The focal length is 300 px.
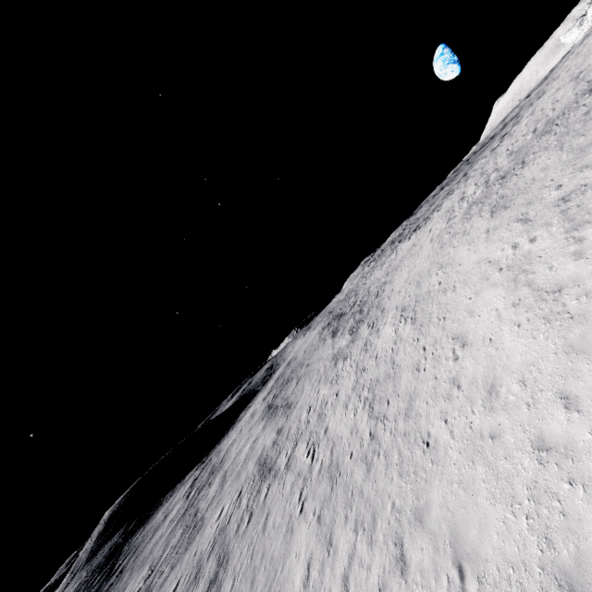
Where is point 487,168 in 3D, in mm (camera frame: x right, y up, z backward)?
(15340, 10165, -23656)

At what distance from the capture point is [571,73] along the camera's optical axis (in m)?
17.3

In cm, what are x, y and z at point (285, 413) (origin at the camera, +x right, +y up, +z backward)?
(-117, -1287, -3256)

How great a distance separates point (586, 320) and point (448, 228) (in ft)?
59.6

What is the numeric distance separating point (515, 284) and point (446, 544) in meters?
7.90

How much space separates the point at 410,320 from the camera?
17672 mm

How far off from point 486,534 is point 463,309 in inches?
320

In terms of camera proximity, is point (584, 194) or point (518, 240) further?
point (518, 240)

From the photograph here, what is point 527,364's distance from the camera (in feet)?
24.8

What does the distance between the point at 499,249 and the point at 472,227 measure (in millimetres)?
5657

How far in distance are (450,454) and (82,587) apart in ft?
250

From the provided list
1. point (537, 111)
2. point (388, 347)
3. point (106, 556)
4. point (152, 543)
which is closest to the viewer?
point (388, 347)

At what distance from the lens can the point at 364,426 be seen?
1466cm

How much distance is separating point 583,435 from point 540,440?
873mm

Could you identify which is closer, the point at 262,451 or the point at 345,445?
the point at 345,445

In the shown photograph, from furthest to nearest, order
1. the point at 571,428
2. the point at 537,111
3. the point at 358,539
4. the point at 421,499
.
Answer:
the point at 537,111
the point at 358,539
the point at 421,499
the point at 571,428

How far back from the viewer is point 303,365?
1718 inches

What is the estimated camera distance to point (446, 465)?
839cm

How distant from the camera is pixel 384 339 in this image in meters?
19.9

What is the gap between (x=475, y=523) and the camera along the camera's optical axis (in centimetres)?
663

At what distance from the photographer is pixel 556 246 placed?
8961mm

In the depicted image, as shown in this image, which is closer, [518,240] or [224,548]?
[518,240]

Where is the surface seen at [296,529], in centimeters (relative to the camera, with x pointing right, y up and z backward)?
(2, -1158, -1468)
